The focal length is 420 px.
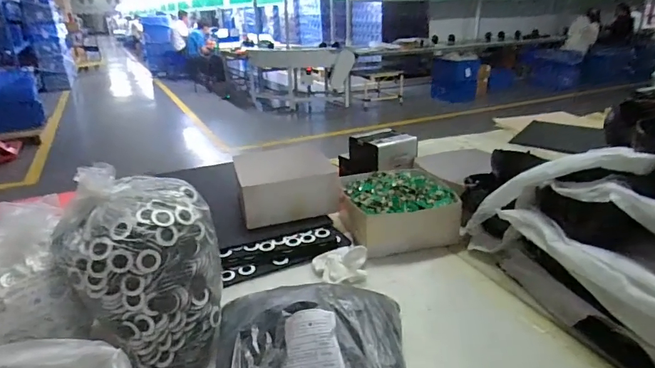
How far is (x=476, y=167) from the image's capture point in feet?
3.78

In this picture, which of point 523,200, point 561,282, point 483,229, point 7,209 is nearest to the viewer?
point 7,209

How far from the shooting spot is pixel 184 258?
1.718 ft

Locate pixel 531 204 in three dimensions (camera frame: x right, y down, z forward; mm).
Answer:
(337, 35, 693)

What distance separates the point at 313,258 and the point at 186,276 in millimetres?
292

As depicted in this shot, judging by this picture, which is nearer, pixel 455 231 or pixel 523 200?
pixel 523 200

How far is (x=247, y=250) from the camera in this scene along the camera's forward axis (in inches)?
30.59

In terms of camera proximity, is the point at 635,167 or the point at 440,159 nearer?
the point at 635,167

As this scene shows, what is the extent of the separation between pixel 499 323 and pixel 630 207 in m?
0.25

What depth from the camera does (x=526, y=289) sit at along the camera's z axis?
69.4cm

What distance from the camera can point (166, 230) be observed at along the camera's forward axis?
0.51 meters

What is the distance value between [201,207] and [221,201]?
476 millimetres

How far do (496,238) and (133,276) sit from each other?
1.946 ft

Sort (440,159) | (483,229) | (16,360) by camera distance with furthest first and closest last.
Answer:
(440,159), (483,229), (16,360)

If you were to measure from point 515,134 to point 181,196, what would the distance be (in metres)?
1.32

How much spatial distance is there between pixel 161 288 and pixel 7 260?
0.19 metres

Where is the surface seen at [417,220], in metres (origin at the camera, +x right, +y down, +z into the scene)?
(0.172, 0.070, 0.796)

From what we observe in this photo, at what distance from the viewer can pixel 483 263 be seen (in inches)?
29.74

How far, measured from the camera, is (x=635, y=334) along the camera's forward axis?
517 millimetres

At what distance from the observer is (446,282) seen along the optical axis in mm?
720

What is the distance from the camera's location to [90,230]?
1.618ft

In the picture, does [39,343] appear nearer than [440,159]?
Yes

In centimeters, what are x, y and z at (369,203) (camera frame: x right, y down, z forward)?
(8.1, 3.8, 81.6)
